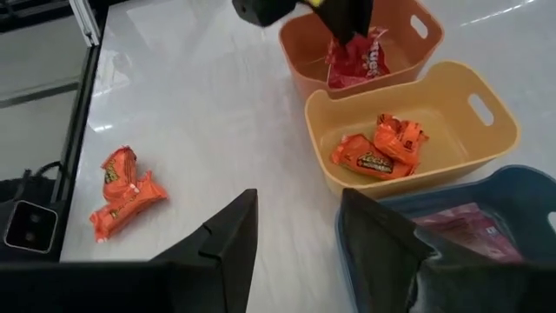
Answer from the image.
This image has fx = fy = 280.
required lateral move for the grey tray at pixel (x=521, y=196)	Right
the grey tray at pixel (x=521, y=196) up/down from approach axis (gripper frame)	Down by 0.045 m
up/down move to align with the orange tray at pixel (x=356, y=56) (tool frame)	Up by 0.049 m
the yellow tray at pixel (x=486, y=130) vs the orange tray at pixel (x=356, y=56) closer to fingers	The yellow tray
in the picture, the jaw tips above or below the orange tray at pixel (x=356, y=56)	Below
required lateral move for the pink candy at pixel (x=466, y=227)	Right
